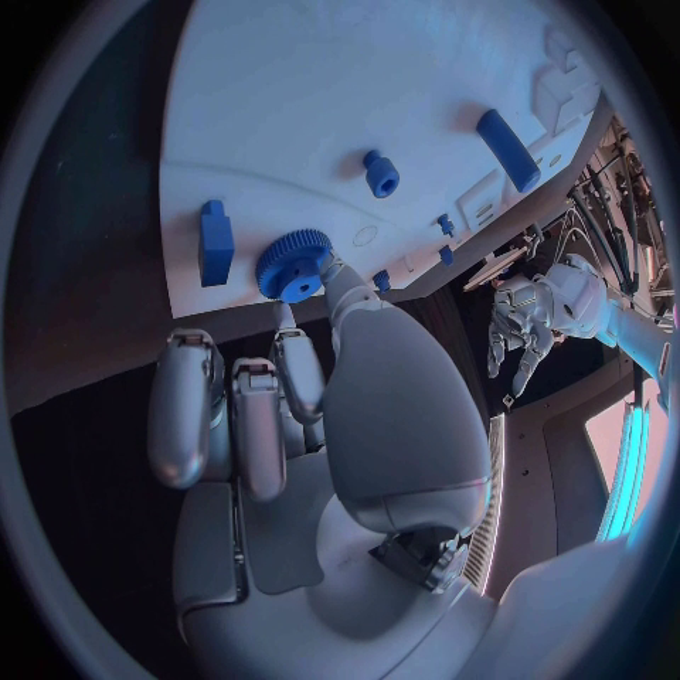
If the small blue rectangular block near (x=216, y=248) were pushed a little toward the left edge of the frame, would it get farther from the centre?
Yes
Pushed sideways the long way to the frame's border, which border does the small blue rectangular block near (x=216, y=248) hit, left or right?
Right
